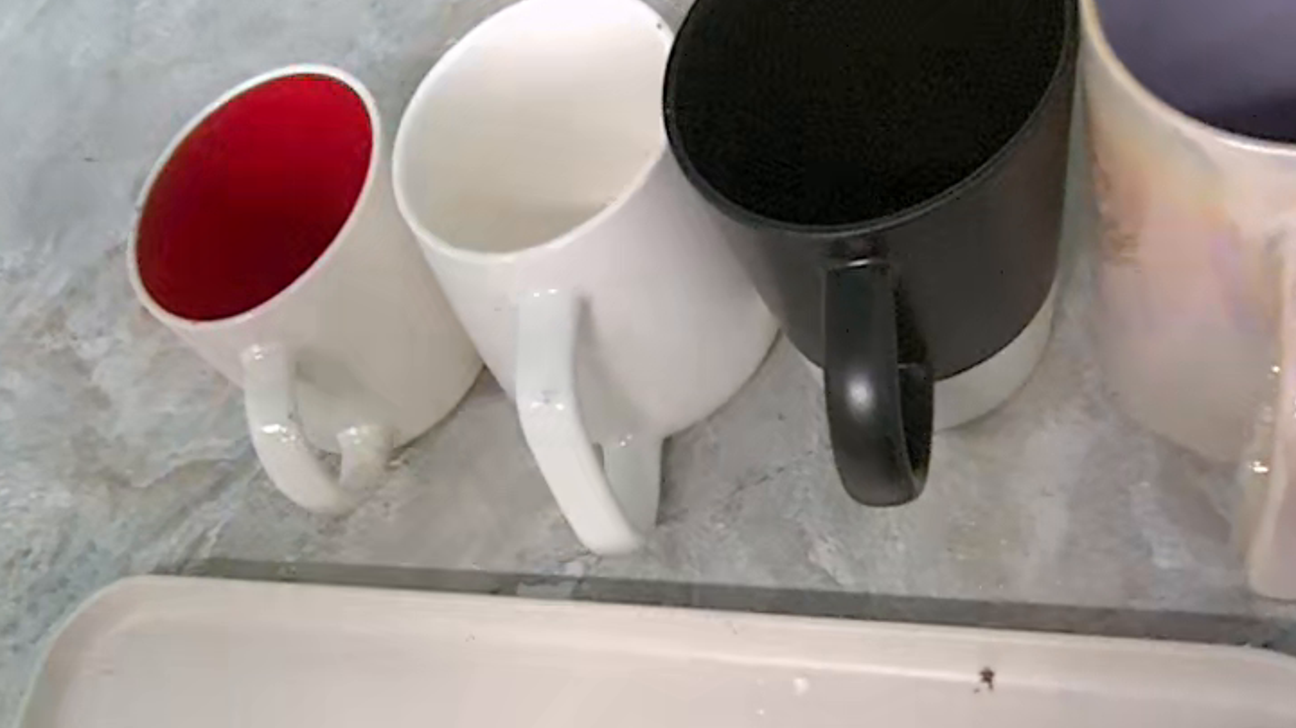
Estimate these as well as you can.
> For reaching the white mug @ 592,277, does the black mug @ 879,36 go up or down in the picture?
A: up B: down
B
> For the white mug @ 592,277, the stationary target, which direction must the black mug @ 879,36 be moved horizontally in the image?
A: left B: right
A
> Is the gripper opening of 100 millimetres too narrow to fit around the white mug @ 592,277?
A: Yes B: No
B
